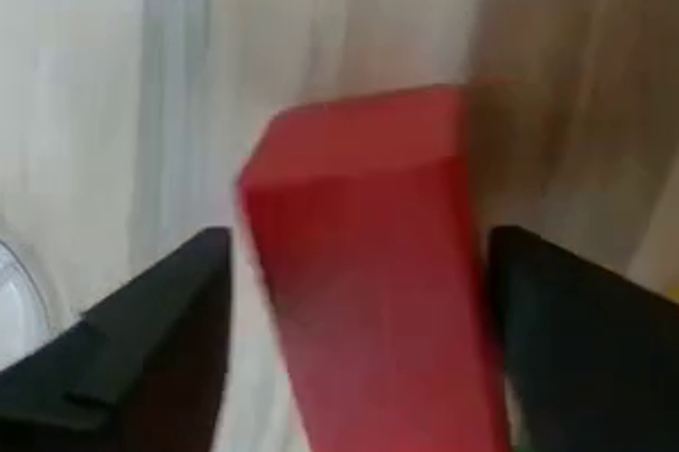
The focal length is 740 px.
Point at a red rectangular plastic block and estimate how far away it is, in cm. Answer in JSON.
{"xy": [356, 188], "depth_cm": 8.8}
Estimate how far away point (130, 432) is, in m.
0.06
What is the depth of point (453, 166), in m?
0.09
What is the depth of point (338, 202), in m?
0.09
